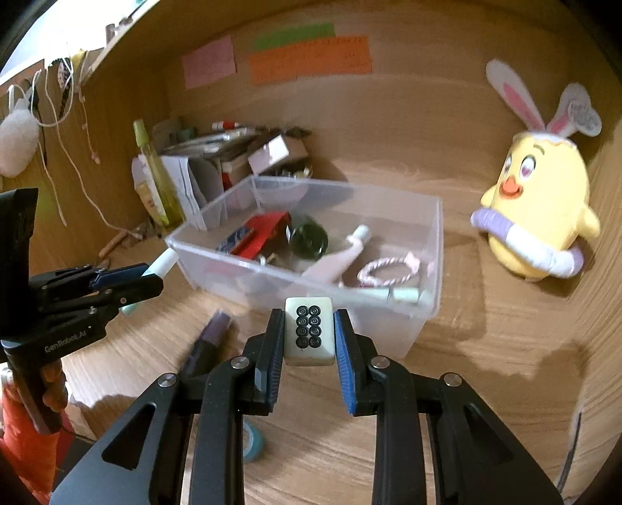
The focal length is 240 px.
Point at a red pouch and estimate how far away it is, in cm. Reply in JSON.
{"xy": [261, 229], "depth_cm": 29.3}
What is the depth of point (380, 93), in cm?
27.6
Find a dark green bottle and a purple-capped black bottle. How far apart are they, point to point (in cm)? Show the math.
Dark green bottle: pixel (309, 237), depth ~ 24.7 cm
Purple-capped black bottle: pixel (206, 342), depth ~ 18.9 cm
Gap in the image plane ~ 13.2 cm
Depth gap = 24.7 - 18.9 = 5.8 cm
Distance = sqrt(gap in the image plane**2 + depth gap**2) = sqrt(13.2**2 + 5.8**2) = 14.4 cm
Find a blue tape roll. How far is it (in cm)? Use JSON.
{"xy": [253, 443], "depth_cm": 12.4}
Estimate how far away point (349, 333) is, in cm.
9.5
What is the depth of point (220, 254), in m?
0.197
